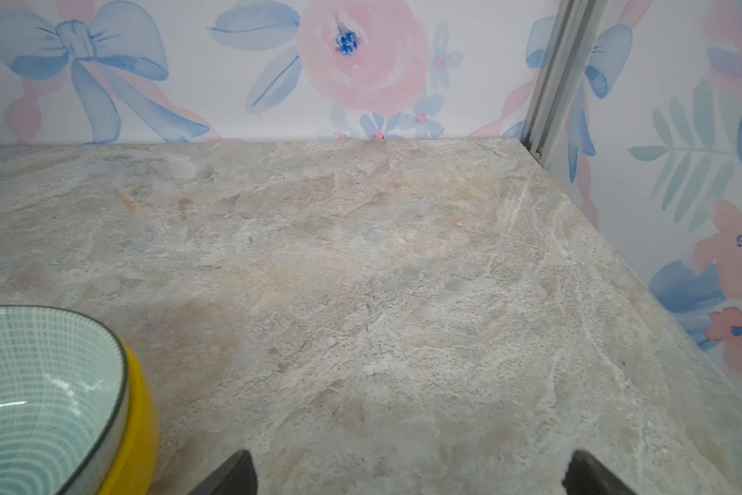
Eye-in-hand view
In which direction and by how much should the end effector translate sideways to align with the pale teal bowl at (33, 395) in m? Answer in JSON. Use signs: + is right.
Answer: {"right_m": -0.167}
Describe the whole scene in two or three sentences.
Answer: A mottled beige and grey stone-look surface is mostly empty, with a pale teal patterned bowl nested in a yellow one at the lower left. White panels decorated with pastel flowers, leaves and blue bows enclose the back and right side. Two dark, blurry gripper tips show at the bottom edge.
Is the yellow bowl at (129, 446) right of the gripper or left of it? Answer in JSON.
Answer: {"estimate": "left"}
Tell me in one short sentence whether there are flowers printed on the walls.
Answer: Yes, the walls have flowers printed on them.
how far is the pale teal bowl at (33, 395) in front of gripper along the direction its pointing
Report lengths in m. Answer in JSON.
Answer: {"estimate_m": 0.043}
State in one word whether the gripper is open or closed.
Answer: Open
